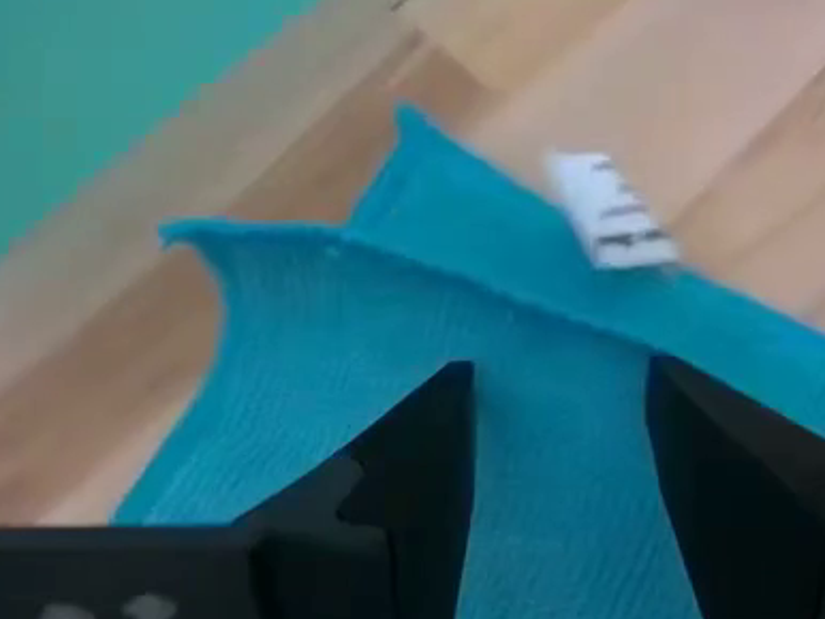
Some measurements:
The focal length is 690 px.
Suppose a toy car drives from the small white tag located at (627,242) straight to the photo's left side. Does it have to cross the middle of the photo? yes
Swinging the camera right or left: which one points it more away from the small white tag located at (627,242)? left
